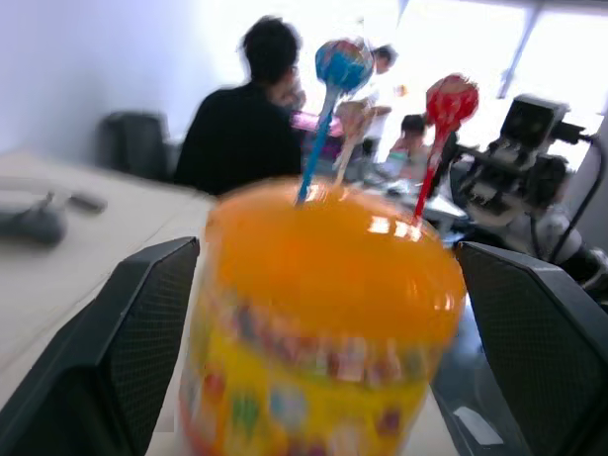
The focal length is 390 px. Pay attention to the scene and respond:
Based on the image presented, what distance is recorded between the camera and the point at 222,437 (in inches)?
6.83

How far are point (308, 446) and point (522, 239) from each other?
0.33 meters

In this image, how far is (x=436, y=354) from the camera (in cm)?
16.5

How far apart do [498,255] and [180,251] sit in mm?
71

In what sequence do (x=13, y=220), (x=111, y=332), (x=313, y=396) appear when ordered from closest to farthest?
1. (x=111, y=332)
2. (x=313, y=396)
3. (x=13, y=220)

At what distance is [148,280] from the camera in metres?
0.07

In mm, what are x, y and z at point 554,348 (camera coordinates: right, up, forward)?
(42, -21, 66)

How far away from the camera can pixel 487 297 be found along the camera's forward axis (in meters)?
0.09

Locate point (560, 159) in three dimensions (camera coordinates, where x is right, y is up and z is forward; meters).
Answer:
(0.214, 0.057, 0.326)

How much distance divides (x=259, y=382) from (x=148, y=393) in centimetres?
9.7

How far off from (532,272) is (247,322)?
11.2 cm

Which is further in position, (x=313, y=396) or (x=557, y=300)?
(x=313, y=396)

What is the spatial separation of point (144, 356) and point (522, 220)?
39.8cm

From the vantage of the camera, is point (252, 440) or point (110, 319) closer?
point (110, 319)

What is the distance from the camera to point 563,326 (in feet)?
0.21

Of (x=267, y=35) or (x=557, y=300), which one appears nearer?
(x=557, y=300)

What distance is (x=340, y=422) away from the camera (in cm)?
16.0

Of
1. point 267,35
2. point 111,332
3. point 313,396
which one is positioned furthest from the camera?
point 267,35

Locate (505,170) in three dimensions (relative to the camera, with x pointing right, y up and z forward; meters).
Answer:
(0.176, 0.050, 0.342)

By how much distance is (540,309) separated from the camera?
7.0 centimetres

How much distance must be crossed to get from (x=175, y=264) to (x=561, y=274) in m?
0.08

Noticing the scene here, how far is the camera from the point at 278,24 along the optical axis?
1057mm

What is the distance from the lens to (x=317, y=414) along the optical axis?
159 millimetres
